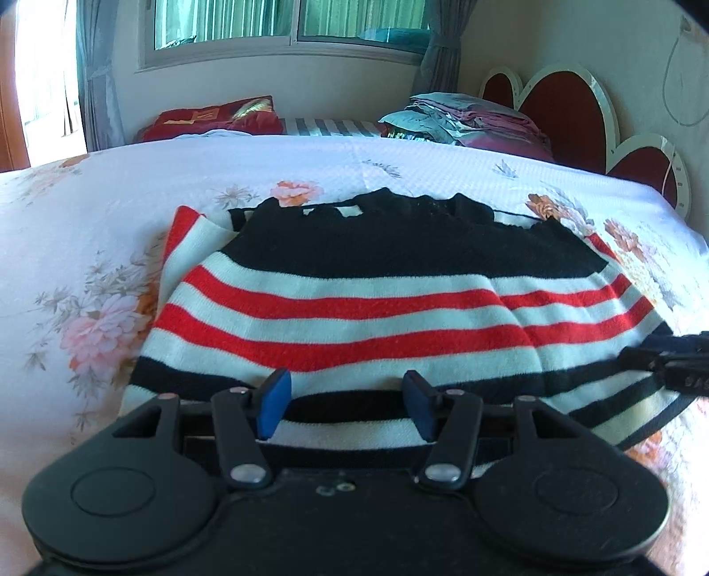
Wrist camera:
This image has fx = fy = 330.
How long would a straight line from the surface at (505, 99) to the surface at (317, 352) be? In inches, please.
Around 75.6 inches.
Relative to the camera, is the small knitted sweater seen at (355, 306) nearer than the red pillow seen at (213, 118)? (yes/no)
Yes.
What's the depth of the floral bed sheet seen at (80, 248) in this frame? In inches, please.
Maybe 9.2 inches.
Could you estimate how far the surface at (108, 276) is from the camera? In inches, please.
Its depth is about 8.5 inches.
